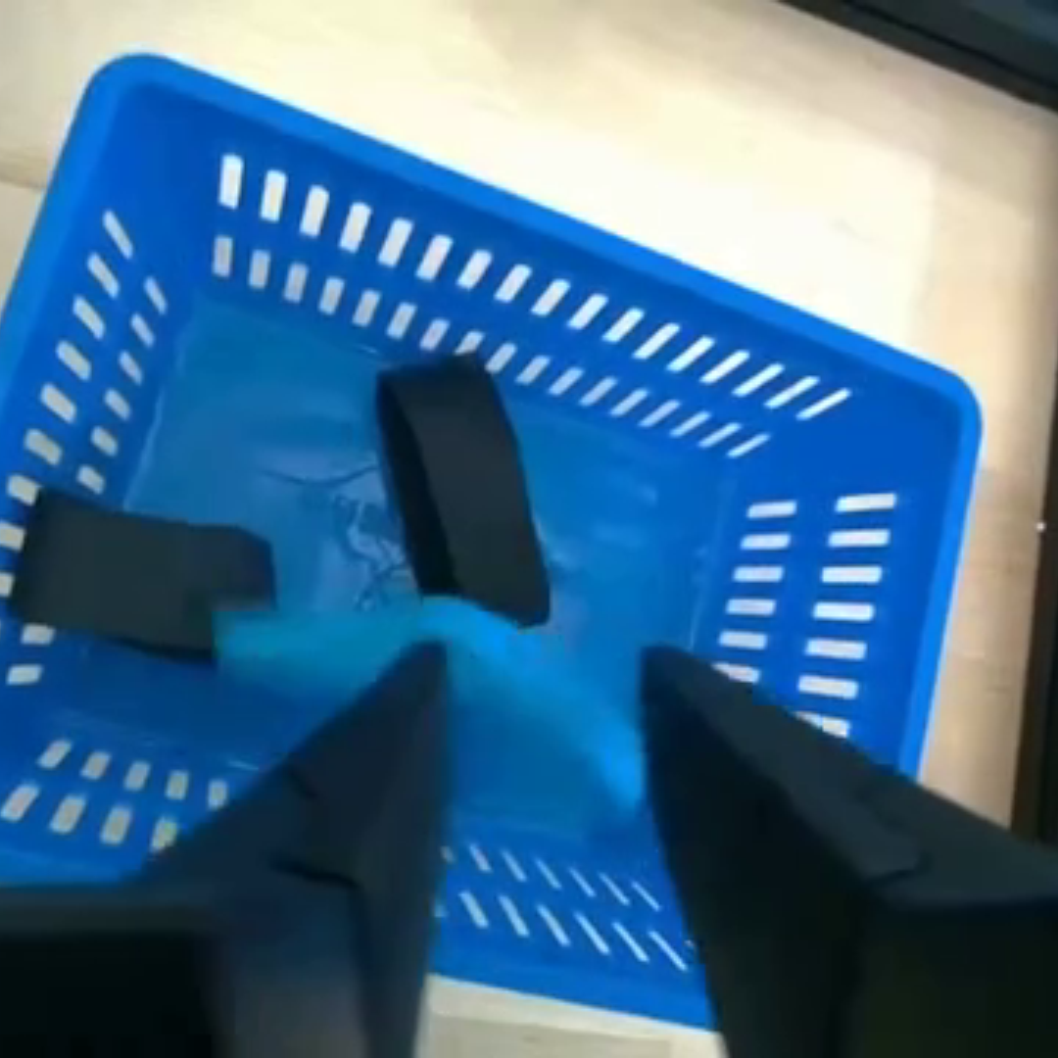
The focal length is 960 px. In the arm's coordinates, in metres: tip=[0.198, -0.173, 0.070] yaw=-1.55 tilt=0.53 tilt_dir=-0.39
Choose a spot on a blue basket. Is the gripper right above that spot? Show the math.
Blue basket: pixel (145, 412)
Where the gripper would land: (424, 666)
Error right in the image ~ -0.054 m
Error up in the image ~ 0.048 m
Image right, in the arm's axes = (cos(yaw), sin(yaw)) = (cos(-1.55), sin(-1.55)) = (0.021, -1.000)
Image up, in the arm's axes = (-sin(yaw), cos(yaw)) = (1.000, 0.021)
Move = error right * image right + error up * image up = -0.054 * (0.021, -1.000) + 0.048 * (1.000, 0.021) = (0.047, 0.055) m
Target = tip + move = (0.198, -0.173) + (0.047, 0.055) = (0.245, -0.118) m
Length of the move = sqrt(0.047**2 + 0.055**2) = 0.072 m
Lined up (within 0.02 m)? 0.072 >= 0.02, so no
